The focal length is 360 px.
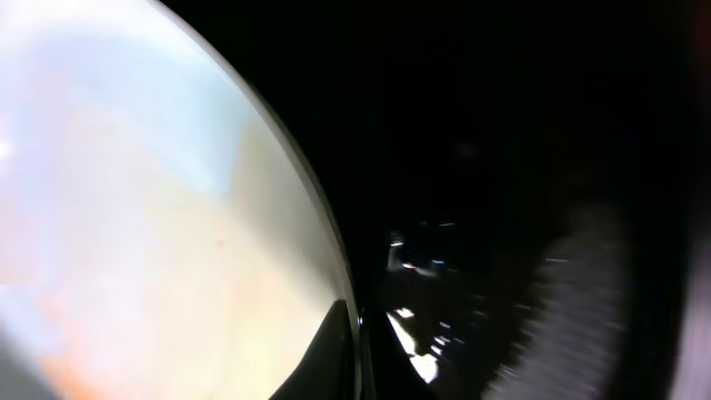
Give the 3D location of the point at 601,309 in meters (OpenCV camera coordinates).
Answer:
(0.079, 0.035, 0.113)

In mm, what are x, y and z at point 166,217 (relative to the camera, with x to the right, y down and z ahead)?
(-61, 6, 118)

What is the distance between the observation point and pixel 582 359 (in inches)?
4.68

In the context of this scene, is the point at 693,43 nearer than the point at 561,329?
Yes

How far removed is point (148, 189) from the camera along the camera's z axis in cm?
11.7

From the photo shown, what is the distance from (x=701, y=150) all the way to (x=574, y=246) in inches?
1.59

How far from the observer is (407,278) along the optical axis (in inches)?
4.68

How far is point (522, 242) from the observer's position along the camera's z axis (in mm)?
112

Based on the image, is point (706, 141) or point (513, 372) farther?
point (513, 372)

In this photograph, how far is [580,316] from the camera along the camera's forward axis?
0.378ft

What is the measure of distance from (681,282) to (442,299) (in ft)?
0.23

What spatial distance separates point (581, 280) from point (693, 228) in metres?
0.03

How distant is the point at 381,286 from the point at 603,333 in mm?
73

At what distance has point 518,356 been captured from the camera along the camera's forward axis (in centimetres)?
12.2

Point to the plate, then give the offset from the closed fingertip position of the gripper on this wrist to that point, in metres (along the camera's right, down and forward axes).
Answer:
[146, 200], offset (-0.068, -0.034, 0.023)

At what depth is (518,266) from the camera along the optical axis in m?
0.11

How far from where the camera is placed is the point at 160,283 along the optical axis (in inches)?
4.91

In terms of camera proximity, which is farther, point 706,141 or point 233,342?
point 233,342
